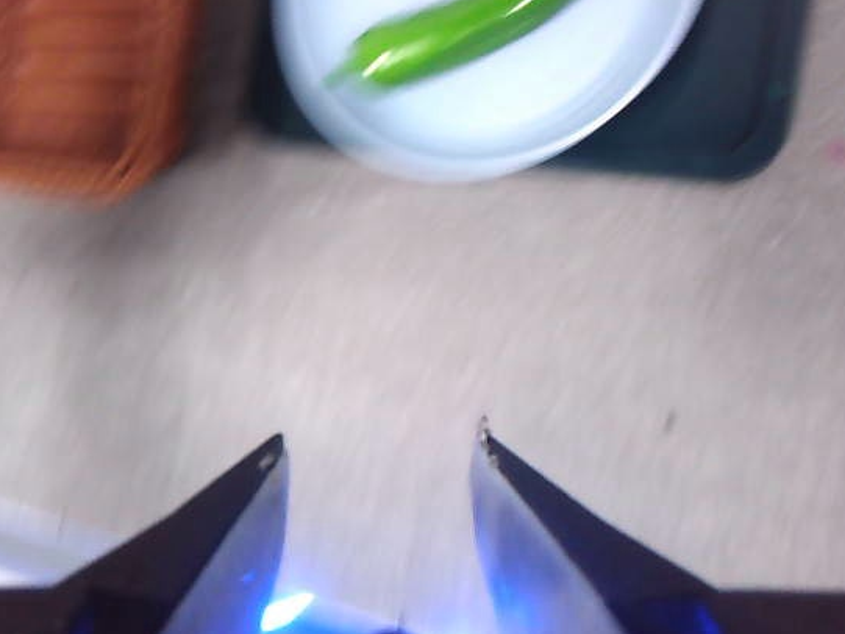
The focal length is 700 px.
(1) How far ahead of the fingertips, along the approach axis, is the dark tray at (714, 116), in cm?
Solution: 20.5 centimeters
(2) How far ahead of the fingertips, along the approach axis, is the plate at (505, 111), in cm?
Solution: 23.7 centimeters
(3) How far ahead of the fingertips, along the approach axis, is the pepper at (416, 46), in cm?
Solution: 23.5 centimeters
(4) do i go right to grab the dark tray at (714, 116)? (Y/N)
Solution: Y
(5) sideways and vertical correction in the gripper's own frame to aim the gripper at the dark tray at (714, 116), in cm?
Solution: 14.6 centimeters right; 4.2 centimeters up
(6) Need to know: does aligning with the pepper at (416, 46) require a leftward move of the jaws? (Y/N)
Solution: N
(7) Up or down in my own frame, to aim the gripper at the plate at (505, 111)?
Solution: up
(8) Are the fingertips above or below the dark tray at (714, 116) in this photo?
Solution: below
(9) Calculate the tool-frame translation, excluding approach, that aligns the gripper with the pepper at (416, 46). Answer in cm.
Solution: 1.7 centimeters right; 7.1 centimeters up
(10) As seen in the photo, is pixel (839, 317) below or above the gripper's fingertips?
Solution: above
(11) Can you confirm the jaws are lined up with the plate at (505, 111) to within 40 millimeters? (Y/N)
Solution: N
